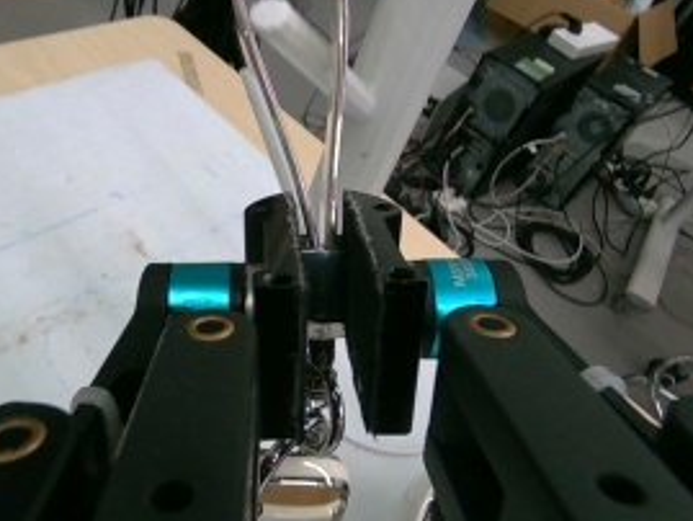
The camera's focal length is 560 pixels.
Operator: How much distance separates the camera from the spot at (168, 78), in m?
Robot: 0.440m
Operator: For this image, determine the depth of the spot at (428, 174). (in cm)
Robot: 158.5cm
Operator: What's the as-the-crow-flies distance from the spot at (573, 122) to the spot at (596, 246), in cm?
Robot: 34.8cm
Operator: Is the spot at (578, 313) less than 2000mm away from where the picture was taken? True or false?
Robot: true
